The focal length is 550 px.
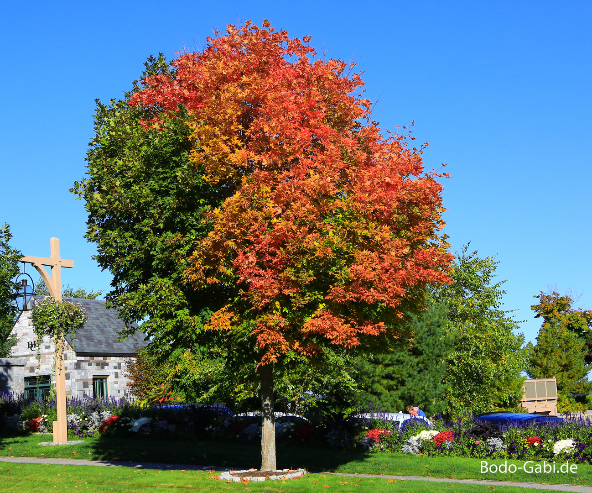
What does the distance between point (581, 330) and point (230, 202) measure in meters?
58.4

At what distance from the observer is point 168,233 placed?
1305cm

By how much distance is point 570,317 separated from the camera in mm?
58344

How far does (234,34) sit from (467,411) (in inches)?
845

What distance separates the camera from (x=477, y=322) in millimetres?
30922

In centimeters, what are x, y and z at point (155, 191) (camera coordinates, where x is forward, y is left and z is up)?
(1355, 344, 133)

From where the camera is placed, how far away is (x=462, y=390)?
28.6 m

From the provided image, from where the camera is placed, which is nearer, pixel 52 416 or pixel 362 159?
pixel 362 159

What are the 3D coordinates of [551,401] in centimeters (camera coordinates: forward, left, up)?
(4019, -1852, -1124)

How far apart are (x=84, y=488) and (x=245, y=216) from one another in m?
7.16

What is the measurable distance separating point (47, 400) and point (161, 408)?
772cm

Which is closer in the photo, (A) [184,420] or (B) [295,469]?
(B) [295,469]

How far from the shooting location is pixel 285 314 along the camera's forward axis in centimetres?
1246

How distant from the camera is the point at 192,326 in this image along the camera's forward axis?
12781 millimetres

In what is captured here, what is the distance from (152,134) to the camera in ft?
45.4

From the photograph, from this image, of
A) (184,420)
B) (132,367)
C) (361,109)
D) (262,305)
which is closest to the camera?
(262,305)

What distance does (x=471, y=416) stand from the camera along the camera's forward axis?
1877 centimetres

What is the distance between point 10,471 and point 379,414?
11599 mm

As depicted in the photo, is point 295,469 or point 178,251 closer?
point 178,251

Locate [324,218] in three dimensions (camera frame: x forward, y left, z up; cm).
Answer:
(1250, -65, 63)

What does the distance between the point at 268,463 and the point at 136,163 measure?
812cm

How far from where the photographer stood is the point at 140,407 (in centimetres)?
2581

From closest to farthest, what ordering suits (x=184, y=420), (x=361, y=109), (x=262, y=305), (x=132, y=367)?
(x=262, y=305) < (x=361, y=109) < (x=184, y=420) < (x=132, y=367)
